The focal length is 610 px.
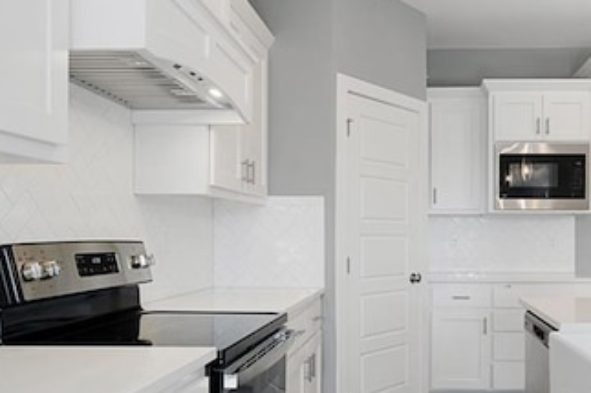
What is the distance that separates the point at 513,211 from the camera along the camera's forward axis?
419 cm

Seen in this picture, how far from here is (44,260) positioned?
183cm

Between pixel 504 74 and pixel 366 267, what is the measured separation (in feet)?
7.54

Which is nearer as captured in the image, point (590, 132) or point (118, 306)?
point (118, 306)

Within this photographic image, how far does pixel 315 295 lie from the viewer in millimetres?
3050

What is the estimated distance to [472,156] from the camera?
441 cm

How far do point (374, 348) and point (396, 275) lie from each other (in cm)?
48

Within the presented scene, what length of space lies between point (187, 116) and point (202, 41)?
0.63 metres

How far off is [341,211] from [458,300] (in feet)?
4.54

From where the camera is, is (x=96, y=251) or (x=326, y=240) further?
(x=326, y=240)

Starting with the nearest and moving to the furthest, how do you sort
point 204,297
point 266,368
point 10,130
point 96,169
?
1. point 10,130
2. point 266,368
3. point 96,169
4. point 204,297

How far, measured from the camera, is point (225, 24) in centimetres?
214

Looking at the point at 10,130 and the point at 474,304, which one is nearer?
the point at 10,130

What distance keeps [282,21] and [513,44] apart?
7.09ft

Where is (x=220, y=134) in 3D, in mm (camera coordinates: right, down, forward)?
(-300, -260, 2682)

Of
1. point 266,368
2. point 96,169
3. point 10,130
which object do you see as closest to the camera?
point 10,130

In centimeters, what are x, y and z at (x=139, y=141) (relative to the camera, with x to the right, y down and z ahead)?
(-61, -22, 263)

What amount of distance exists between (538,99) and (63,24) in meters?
3.54

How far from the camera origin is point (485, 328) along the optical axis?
4.15 metres

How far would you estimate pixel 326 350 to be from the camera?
3.35 meters

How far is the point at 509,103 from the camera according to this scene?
425 cm

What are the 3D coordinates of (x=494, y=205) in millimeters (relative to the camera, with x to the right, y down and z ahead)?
(1456, 65, 4245)

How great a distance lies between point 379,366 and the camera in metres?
3.63
